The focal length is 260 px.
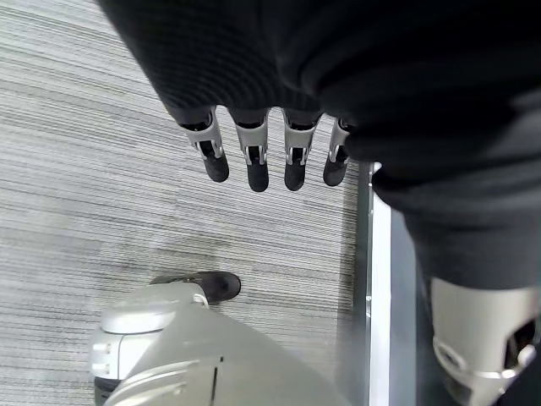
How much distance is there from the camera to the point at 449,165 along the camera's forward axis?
0.053 m

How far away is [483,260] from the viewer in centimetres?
6.0

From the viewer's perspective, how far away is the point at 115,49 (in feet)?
1.786

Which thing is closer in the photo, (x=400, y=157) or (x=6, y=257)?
(x=400, y=157)

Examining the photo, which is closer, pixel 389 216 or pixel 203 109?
pixel 203 109

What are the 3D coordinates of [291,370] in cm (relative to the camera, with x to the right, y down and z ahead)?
(0.6, 6.4, 11.1)

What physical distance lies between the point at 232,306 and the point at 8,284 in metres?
0.375

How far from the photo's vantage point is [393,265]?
0.468m

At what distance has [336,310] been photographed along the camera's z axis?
56.1 cm

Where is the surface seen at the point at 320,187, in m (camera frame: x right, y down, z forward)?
(0.102, -0.071, 0.606)

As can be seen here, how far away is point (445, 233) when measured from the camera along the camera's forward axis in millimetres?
61

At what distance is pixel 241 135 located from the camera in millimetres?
146

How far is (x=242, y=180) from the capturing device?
1.845 feet

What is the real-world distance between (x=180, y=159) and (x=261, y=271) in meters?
0.282

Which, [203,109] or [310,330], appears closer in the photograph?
[203,109]

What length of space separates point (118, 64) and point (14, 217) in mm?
348

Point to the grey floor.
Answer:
[102,169]

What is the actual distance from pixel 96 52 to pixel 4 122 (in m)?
0.214
